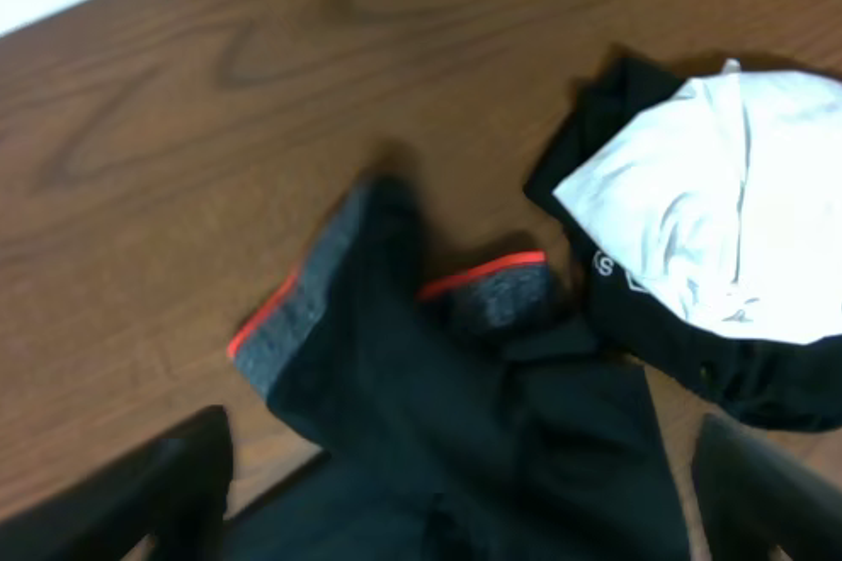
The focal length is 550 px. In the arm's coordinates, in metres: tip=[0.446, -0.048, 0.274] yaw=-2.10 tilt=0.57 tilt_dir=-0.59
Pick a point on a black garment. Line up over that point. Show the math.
Black garment: pixel (783, 385)
Where the gripper would land: (448, 369)
Gap right in the picture ≈ 0.203 m
Gap up in the picture ≈ -0.010 m
Picture right, in the arm's axes = (cos(yaw), sin(yaw)) = (cos(-2.10), sin(-2.10)) = (-0.505, -0.863)
Picture up, in the arm's axes = (-sin(yaw), cos(yaw)) = (0.863, -0.505)
Move = gap right × picture right + gap up × picture up = 0.203 × (-0.505, -0.863) + (-0.010) × (0.863, -0.505) = (-0.111, -0.170) m
Goal = tip + move = (0.446, -0.048) + (-0.111, -0.170) = (0.335, -0.218) m
Length of the move = √((-0.111)² + (-0.170)²) = 0.203 m
Lined up already (within 0.02 m)? 0.203 ≥ 0.02, so no
